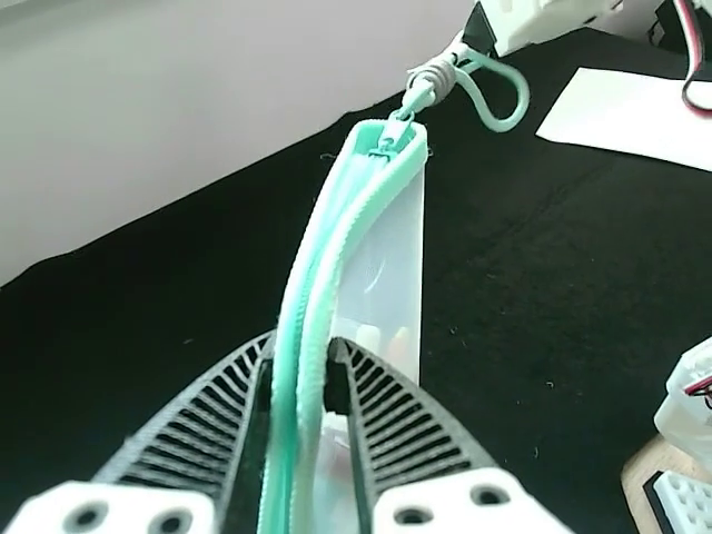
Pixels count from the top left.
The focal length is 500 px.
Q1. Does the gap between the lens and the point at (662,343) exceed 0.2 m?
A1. yes

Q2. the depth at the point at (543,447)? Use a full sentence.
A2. By my estimate, the point at (543,447) is 0.385 m from the camera.

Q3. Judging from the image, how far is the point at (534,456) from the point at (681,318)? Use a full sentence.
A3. The distance of the point at (534,456) from the point at (681,318) is about 0.162 m.

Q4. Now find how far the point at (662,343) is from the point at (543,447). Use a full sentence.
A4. Measured point to point, the point at (543,447) and the point at (662,343) are 0.125 m apart.

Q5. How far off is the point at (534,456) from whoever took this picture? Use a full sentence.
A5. Relative to the camera, the point at (534,456) sits at a depth of 0.384 m.

